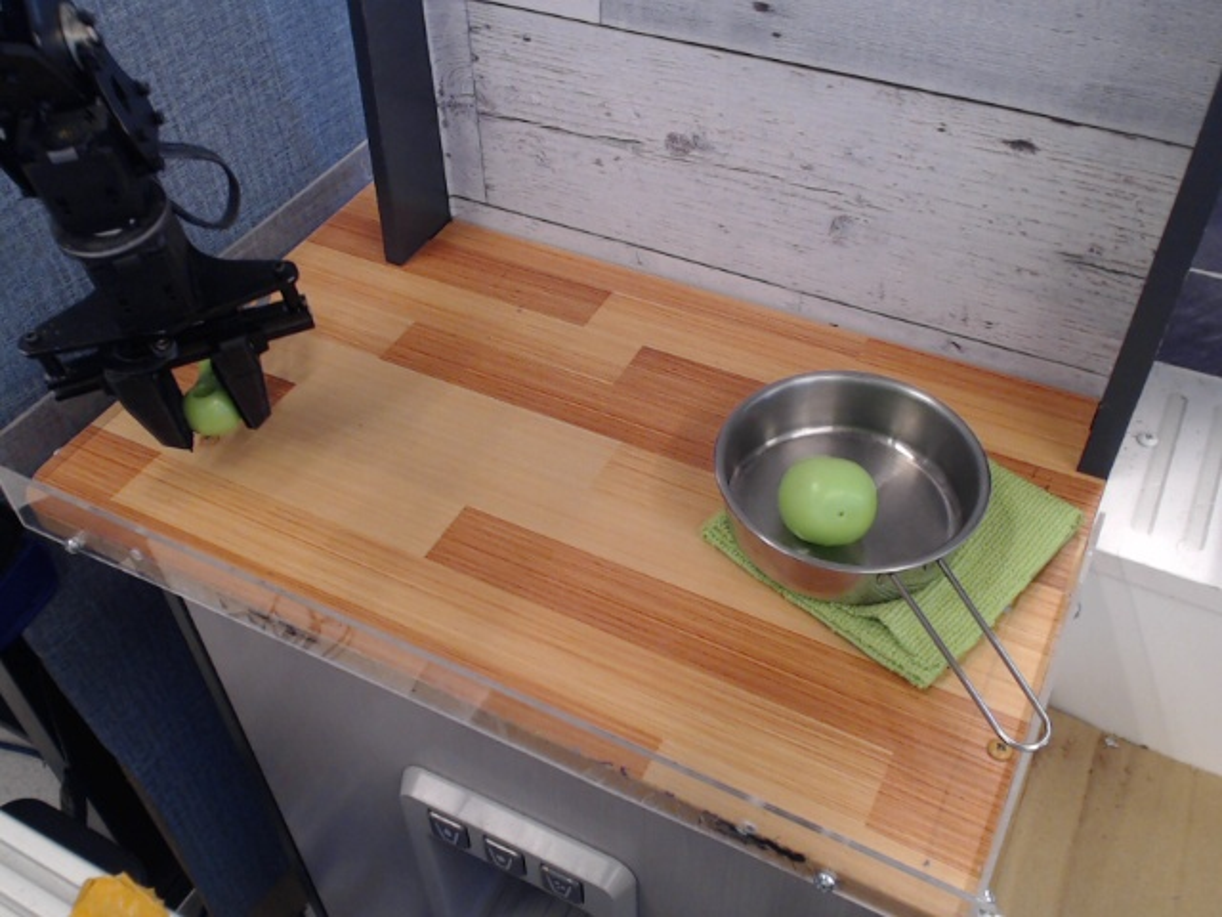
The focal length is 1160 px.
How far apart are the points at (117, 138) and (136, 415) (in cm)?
11.6
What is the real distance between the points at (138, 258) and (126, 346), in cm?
5.1
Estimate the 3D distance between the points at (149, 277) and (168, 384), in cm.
7.4
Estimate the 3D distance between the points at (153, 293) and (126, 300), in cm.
1.0
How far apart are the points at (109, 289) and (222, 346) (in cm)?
4.8
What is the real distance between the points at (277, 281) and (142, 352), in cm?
6.1
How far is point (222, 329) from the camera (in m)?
0.442
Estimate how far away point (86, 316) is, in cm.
43.2
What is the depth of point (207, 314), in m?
0.429
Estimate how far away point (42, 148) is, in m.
0.365
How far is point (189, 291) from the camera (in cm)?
42.3
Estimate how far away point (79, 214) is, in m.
0.382
